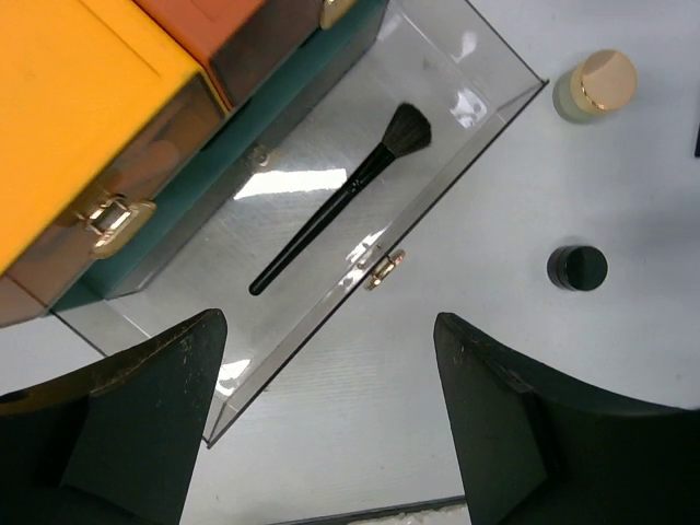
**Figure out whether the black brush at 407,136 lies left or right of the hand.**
The answer is right.

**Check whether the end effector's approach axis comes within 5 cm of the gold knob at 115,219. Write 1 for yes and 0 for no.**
0

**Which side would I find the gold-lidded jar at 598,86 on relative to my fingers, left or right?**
Right for the gold-lidded jar at 598,86.

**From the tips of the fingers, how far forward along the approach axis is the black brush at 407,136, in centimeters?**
20 cm ahead.

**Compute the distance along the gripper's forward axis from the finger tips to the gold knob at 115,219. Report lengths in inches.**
3 in.

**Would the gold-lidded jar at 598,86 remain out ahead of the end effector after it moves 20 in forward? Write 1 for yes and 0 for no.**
0

